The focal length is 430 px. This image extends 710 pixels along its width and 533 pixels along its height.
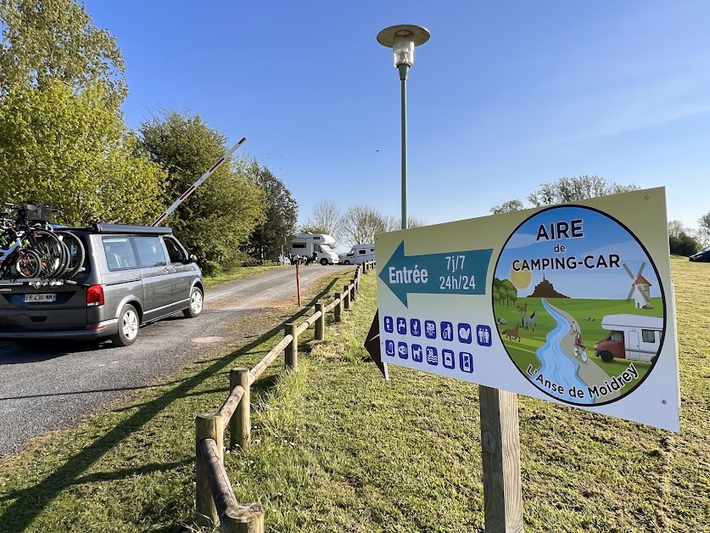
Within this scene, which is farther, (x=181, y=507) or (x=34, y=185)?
(x=34, y=185)

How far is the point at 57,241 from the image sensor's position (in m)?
6.36

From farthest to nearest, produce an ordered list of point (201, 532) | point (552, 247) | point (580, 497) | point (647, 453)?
point (647, 453) → point (580, 497) → point (201, 532) → point (552, 247)

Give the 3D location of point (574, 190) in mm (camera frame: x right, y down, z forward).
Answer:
(25495, -8810, 50250)

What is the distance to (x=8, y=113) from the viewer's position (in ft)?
39.7

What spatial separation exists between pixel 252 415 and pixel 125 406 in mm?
1486

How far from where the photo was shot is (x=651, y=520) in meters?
2.57

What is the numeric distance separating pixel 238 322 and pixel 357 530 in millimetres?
6848

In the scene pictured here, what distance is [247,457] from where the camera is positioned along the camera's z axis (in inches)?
125

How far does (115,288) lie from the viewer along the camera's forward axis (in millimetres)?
6422

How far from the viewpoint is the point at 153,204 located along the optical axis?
15297mm

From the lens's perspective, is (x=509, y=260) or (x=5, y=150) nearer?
(x=509, y=260)

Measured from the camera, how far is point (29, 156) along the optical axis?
38.5ft

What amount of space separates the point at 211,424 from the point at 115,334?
481cm

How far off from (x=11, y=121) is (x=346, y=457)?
1395cm

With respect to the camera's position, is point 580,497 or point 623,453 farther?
point 623,453

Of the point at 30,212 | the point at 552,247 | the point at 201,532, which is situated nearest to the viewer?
the point at 552,247

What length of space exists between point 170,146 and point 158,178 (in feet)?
19.3

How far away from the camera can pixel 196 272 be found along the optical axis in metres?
9.48

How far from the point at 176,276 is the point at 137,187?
7292 millimetres

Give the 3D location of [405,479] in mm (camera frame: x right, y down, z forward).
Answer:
(349, 1462, 2967)

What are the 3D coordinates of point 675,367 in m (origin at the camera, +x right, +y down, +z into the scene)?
(0.99, 0.31, 1.34)

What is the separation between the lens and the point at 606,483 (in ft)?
9.64
